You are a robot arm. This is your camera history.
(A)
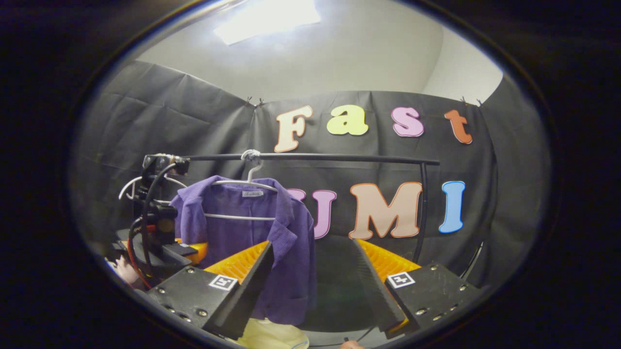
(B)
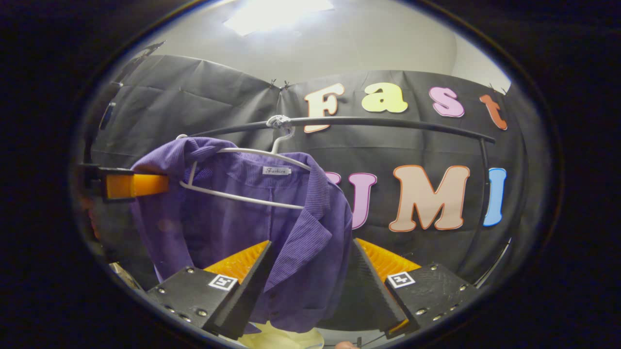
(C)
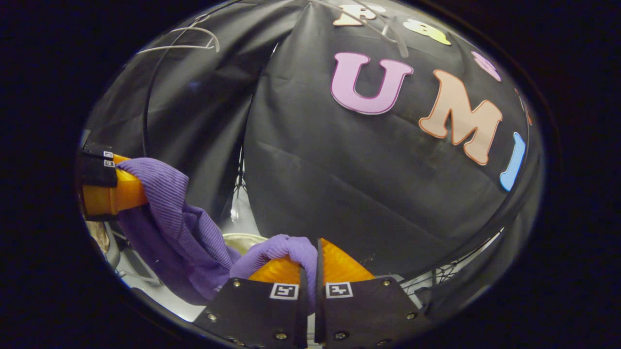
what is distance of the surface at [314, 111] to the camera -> roughly 56.2 cm
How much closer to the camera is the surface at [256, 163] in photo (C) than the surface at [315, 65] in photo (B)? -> 16.2 cm
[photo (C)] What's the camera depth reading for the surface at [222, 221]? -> roughly 84.5 cm
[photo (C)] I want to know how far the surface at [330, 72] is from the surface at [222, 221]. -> roughly 108.9 cm
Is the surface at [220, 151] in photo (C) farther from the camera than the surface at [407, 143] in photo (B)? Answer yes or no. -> yes
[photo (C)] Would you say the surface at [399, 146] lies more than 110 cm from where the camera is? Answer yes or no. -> no
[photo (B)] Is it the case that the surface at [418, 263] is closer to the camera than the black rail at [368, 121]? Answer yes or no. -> no
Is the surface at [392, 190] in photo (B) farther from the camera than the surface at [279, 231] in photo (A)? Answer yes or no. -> yes
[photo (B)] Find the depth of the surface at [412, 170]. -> roughly 48.5 cm
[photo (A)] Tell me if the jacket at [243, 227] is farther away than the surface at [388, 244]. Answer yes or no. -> no
